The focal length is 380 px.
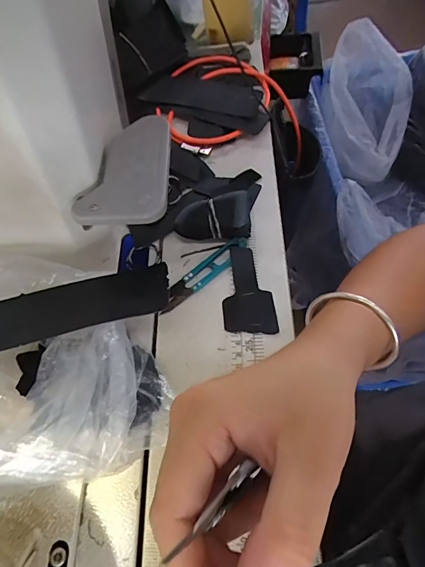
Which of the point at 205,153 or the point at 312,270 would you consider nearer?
the point at 205,153

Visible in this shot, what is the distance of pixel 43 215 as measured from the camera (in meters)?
0.291

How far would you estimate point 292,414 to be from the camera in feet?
0.496

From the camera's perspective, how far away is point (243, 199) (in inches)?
13.81

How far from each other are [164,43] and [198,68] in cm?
8.1

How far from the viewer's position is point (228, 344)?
320mm

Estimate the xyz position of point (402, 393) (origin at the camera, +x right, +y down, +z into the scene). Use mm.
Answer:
(232, 134, 466)

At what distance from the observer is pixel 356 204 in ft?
1.814

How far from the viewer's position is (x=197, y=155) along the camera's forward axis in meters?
0.426

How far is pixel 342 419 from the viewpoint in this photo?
0.518ft

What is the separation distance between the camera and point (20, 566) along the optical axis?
22.3cm

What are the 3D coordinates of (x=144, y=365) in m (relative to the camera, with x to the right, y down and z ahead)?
(-0.053, 0.065, 0.302)

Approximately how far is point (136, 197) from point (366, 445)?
0.355 m

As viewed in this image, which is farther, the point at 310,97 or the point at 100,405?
the point at 310,97

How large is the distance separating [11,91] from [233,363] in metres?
0.235

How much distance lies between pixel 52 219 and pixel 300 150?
35.3cm

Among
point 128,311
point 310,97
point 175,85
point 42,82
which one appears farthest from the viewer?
point 310,97

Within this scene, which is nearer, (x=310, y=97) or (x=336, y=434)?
(x=336, y=434)

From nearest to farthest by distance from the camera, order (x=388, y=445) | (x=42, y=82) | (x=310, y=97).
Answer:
(x=42, y=82) → (x=388, y=445) → (x=310, y=97)

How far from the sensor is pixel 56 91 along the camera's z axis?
0.226 metres

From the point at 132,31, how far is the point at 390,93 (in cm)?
45.0

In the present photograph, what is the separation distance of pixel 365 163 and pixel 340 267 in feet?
0.610

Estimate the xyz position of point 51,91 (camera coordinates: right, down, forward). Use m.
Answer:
(-0.094, -0.113, 0.224)
